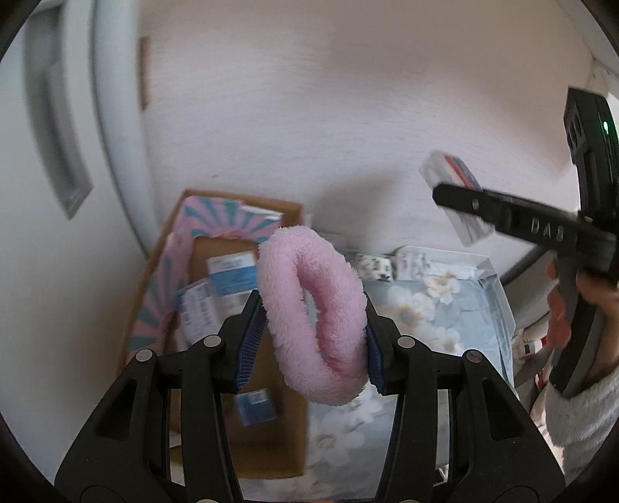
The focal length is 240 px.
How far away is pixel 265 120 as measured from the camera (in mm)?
231

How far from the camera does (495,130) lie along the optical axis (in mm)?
224

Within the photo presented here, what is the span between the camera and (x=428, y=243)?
41.7 cm

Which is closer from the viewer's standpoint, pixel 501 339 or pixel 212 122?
pixel 212 122

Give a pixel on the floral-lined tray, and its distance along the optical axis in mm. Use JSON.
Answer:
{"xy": [495, 294], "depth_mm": 428}

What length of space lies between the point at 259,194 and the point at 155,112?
0.180 meters

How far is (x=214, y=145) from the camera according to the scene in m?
0.248

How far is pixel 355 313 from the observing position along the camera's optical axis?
0.310 ft

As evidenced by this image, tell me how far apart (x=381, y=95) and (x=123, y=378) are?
0.300 meters

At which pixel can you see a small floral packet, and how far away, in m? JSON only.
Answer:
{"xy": [373, 265], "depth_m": 0.419}

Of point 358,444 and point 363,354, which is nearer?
point 363,354

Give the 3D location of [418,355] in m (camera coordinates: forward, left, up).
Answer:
(0.071, -0.038, -0.036)

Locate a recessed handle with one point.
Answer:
[59,127]

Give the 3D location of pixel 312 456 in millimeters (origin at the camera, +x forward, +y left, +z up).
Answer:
(225, -6, -265)

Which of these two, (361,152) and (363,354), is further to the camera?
(361,152)

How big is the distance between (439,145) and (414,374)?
11.78 inches

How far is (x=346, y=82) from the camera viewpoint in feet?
0.652

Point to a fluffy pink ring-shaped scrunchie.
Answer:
(309, 313)

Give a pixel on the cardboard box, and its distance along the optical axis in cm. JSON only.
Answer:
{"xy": [271, 444], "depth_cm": 22.1}

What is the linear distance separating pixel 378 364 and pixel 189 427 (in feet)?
0.209

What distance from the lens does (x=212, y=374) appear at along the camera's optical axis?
0.222 feet

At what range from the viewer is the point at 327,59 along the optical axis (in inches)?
6.99
